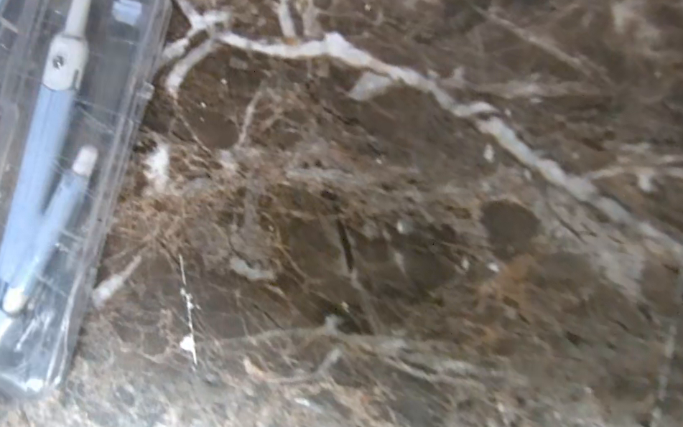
The spot at (607, 240) is at a depth of 16.8 cm.
The distance separating the spot at (607, 240) and the spot at (495, 228) is roughly 3.1 cm.
The camera is separated from the spot at (353, 46) by 16.3 cm.
